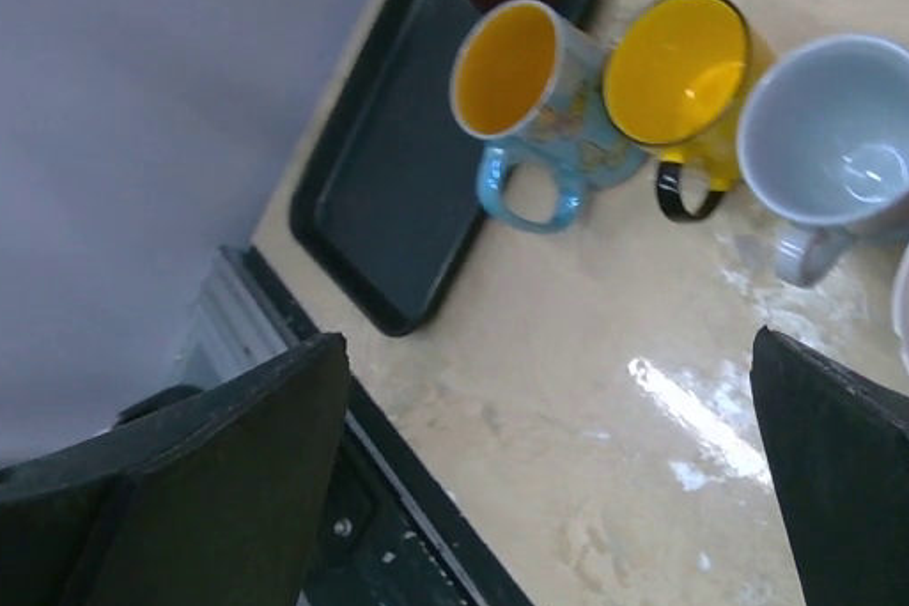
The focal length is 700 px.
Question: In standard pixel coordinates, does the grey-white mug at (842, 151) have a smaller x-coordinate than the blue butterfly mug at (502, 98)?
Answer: no

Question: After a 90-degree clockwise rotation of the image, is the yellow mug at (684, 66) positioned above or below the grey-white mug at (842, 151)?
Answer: above

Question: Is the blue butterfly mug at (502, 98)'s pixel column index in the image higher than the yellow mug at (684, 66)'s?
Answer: no

